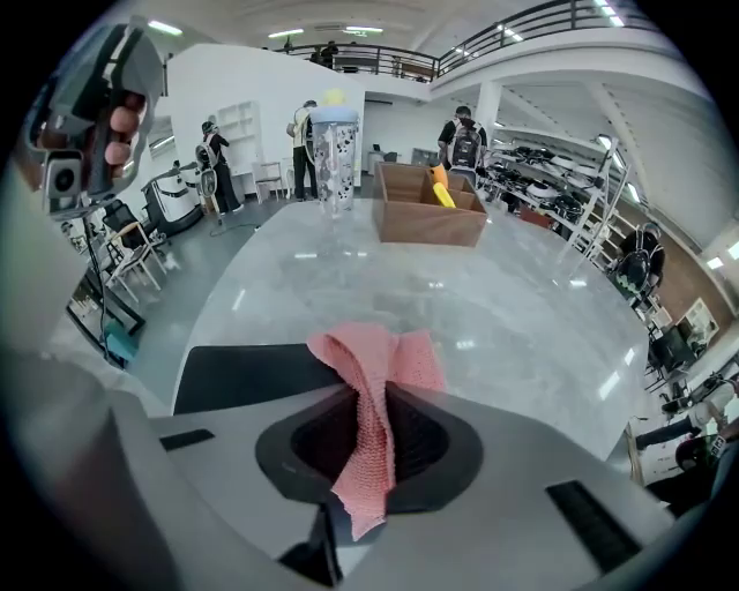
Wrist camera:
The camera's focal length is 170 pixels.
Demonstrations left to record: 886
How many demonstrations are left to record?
There are 886 demonstrations left to record.
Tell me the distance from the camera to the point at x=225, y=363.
11.7 cm
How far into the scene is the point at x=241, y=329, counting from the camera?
16.0 cm
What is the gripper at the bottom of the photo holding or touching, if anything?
A pink cloth
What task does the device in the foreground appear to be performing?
It appears to be handling a cloth at a table, possibly to wipe or fold it.
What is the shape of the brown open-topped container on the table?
Rectangular box
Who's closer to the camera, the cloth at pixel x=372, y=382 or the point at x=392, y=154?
The cloth at pixel x=372, y=382
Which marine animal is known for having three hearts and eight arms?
The octopus
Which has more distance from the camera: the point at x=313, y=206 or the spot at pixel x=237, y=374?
The point at x=313, y=206
